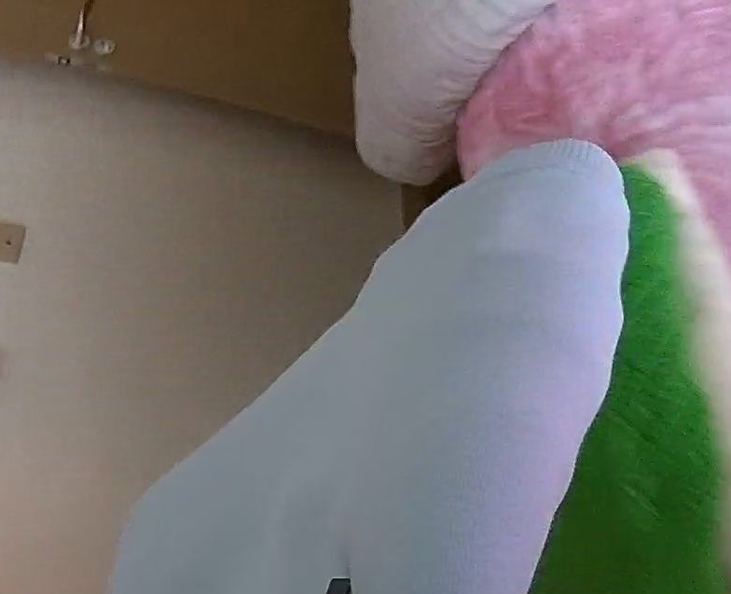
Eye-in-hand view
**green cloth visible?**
Yes

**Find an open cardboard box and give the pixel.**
No open cardboard box in view, so I can't say.

